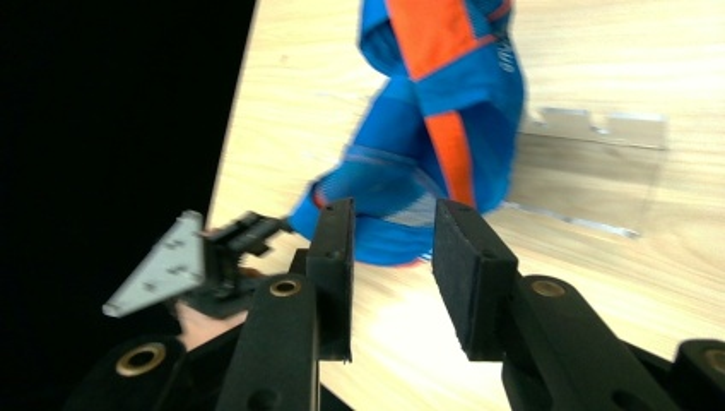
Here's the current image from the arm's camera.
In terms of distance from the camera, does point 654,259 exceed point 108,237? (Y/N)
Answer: N
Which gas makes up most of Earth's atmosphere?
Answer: Nitrogen
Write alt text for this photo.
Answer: Black gripper jaws in front of a blue and orange piece of fabric above a light wooden surface.
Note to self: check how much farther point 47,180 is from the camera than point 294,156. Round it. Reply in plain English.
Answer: Approximately 17 inches.
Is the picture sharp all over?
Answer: No, parts of it are blurry.
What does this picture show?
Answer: It shows a blue and orange cloth item over a pale wooden table, seen past the black jaws of a gripper, with another gripper-like device at the left and a clear plastic piece at the right.
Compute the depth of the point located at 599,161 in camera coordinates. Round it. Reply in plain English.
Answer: The depth is 11 inches.
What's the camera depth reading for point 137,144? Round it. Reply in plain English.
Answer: Estimated at 42 inches.
